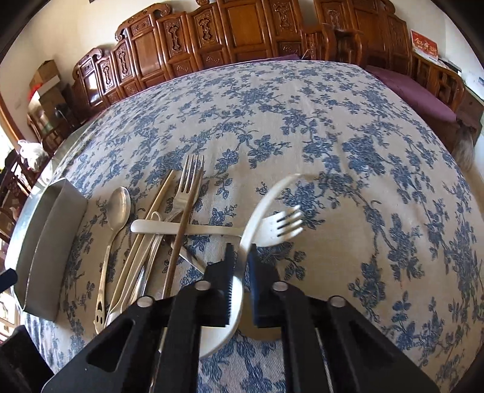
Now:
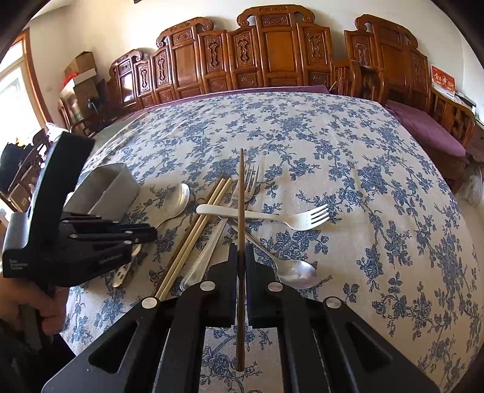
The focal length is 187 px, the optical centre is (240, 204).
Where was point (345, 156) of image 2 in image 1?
[324, 126]
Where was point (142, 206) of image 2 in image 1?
[88, 225]
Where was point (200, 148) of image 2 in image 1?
[147, 142]
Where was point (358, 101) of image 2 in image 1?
[334, 65]
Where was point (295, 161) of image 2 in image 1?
[257, 140]
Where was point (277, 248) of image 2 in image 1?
hidden
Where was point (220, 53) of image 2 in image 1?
[181, 36]
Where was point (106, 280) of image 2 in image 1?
[68, 315]
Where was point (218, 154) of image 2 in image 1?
[164, 146]
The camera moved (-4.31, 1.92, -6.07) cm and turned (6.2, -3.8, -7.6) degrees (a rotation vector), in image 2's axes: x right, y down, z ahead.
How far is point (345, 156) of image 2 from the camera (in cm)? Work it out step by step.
Same point in image 1: (324, 126)
Lens distortion: too large to triangulate
Depth by eye ≈ 26.2 cm
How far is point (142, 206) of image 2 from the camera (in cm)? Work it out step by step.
Same point in image 1: (88, 225)
Lens distortion: too large to triangulate
Depth by eye ≈ 25.8 cm
